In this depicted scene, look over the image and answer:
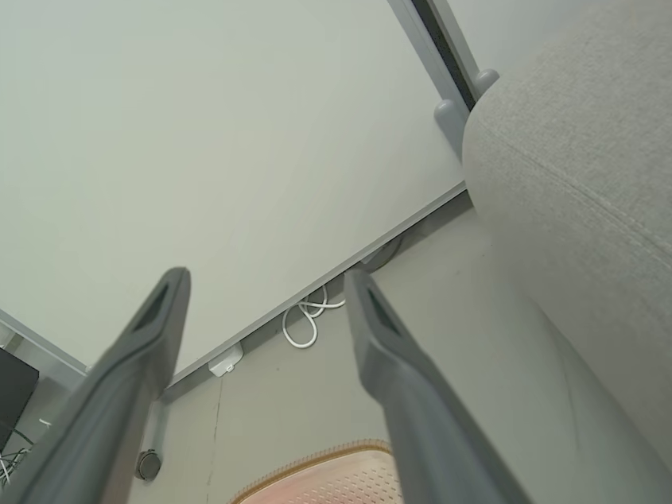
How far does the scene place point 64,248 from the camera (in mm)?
690

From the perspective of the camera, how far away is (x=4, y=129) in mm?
562

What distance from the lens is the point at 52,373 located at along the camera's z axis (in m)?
1.757

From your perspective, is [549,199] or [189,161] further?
[189,161]

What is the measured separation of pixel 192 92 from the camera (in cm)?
60.9

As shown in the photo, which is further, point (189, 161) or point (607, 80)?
point (189, 161)

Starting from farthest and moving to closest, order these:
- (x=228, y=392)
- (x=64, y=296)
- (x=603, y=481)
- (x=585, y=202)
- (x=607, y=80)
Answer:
1. (x=228, y=392)
2. (x=64, y=296)
3. (x=603, y=481)
4. (x=607, y=80)
5. (x=585, y=202)

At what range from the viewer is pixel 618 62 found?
1.036 ft

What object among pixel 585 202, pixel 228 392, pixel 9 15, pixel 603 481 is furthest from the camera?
pixel 228 392

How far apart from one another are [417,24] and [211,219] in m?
0.482

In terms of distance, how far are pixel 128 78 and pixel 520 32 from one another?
0.643 meters

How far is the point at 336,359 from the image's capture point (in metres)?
0.776

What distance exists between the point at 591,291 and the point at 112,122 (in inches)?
26.55

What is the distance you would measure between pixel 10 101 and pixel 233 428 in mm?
741

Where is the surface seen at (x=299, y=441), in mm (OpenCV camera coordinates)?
(-67, 342, 687)

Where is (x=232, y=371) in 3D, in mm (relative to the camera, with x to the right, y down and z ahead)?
(-258, 299, 933)

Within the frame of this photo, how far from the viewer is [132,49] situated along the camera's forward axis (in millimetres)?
557

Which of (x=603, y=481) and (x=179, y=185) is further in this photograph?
(x=179, y=185)

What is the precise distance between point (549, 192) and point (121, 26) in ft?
1.989

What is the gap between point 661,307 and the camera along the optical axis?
229 mm

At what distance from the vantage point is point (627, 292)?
251mm

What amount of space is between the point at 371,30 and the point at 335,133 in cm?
16.7

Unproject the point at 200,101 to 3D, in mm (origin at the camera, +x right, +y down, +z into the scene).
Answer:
(-224, -251, 618)
